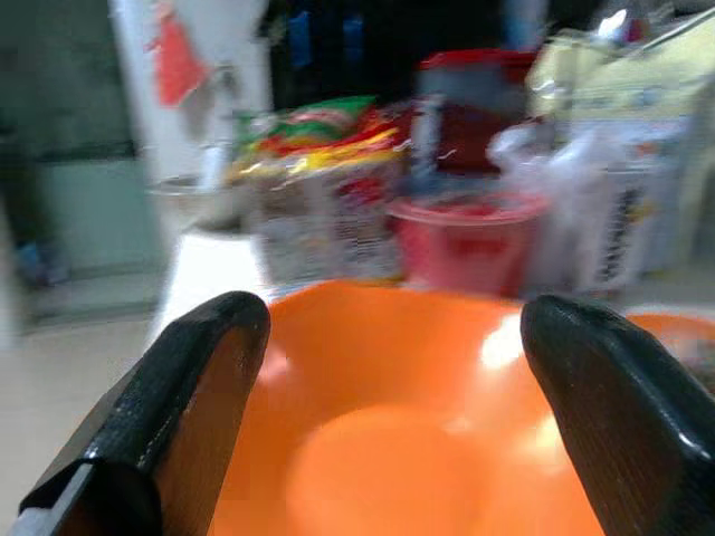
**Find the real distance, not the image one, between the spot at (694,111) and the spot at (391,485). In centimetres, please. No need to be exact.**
About 40 centimetres

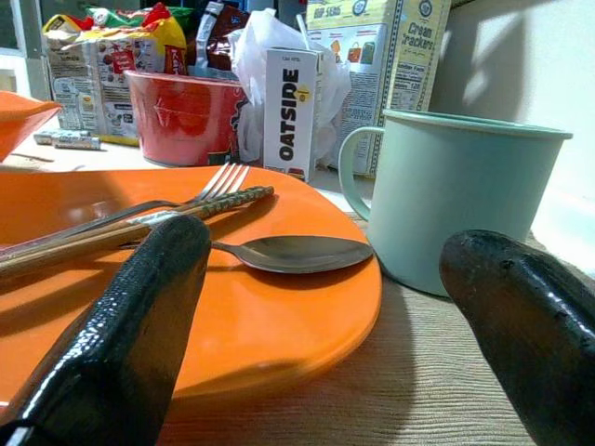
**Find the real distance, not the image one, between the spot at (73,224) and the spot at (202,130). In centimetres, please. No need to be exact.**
About 19 centimetres

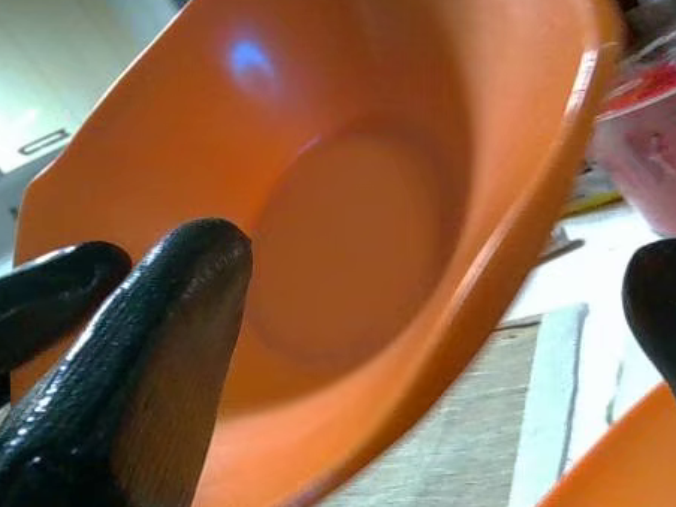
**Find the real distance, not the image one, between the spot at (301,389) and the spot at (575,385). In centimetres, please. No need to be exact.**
About 14 centimetres

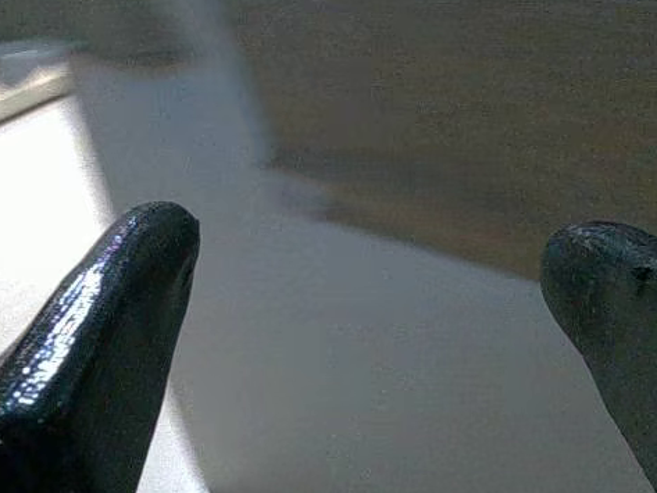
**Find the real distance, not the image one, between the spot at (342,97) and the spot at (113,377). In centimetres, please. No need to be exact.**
About 25 centimetres

